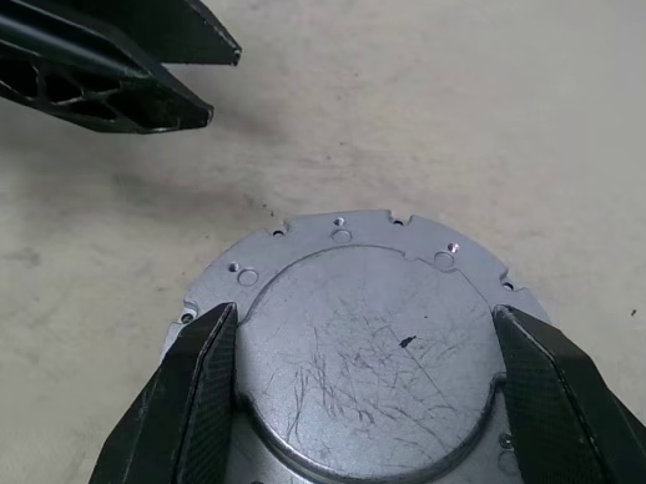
the spot at (0, 445) distance from lens (cm):
10.6
the spot at (11, 393) depth value (cm):
11.3
straight-line distance the spot at (0, 445) to the spot at (566, 433) (cm):
11.4
the spot at (278, 24) z-depth (cm):
22.3
shallower of the spot at (306, 188) and the spot at (327, 283):
spot at (327, 283)
depth gap the spot at (252, 222) vs the spot at (566, 433) (cm):
8.3
